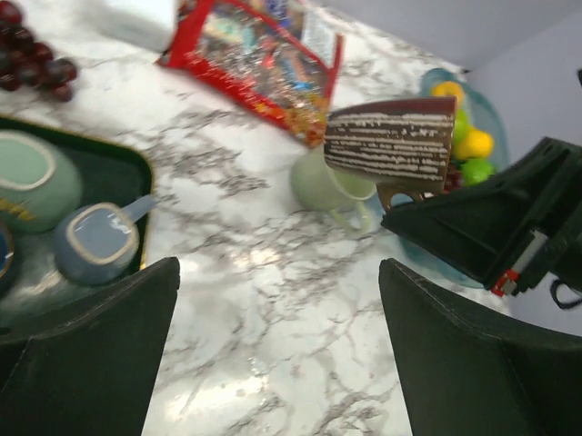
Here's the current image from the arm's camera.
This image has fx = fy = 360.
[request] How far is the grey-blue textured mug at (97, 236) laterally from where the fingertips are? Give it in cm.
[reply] 14.0 to the left
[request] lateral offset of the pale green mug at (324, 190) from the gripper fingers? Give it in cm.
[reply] 4.4 to the right
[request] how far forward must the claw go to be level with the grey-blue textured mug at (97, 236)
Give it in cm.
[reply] 8.1
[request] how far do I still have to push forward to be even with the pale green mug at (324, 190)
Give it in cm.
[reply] 23.0
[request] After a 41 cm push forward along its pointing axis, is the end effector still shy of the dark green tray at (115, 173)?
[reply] no
